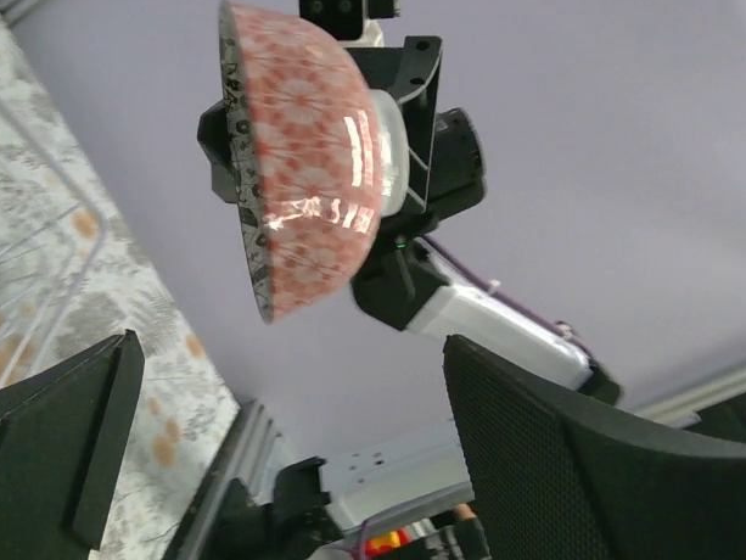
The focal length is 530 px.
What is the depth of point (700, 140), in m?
0.729
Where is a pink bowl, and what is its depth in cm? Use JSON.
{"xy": [298, 100], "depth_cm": 15.5}
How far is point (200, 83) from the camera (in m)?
0.800
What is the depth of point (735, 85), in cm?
70.7
